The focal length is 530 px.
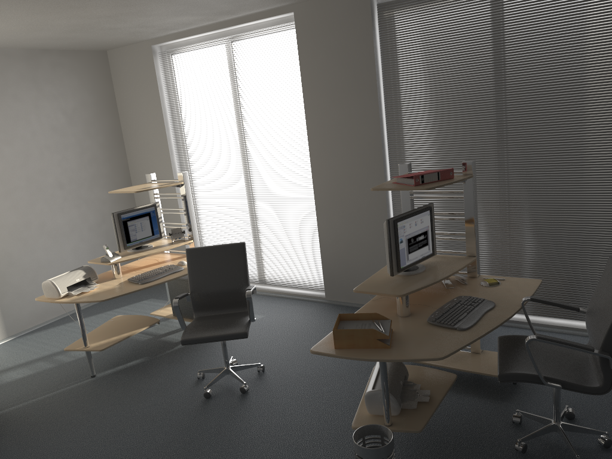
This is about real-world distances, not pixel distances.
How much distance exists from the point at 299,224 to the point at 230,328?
216 cm

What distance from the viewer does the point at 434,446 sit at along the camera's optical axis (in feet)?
10.4

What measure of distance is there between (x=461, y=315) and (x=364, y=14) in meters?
2.85

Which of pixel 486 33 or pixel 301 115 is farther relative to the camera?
pixel 301 115

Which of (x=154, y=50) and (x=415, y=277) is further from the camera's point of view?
(x=154, y=50)

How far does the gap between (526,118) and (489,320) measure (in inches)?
76.1

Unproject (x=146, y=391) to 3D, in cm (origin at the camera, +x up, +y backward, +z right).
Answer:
(-129, -422, -127)

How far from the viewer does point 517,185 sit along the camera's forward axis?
437 cm

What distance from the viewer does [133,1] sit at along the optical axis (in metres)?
4.11

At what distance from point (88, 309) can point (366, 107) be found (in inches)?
159

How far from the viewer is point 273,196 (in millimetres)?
5771

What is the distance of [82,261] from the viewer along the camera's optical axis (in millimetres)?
6348

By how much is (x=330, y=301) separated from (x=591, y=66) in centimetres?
319

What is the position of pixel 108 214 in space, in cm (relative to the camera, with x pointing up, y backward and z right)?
(18, -663, -247)

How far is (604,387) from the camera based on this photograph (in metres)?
2.70

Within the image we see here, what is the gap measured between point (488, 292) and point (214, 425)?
2059 millimetres

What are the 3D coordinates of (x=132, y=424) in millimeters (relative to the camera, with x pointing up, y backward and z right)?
(-1389, -3774, -1236)

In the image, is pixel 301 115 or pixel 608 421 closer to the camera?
pixel 608 421

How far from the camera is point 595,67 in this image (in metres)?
3.86

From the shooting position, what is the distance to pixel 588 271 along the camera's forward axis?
423cm

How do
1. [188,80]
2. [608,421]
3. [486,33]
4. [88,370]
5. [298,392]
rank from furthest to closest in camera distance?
[188,80] → [88,370] → [486,33] → [298,392] → [608,421]

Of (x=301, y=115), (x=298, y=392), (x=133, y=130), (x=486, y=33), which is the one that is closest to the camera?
(x=298, y=392)

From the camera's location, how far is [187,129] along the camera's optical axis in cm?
622
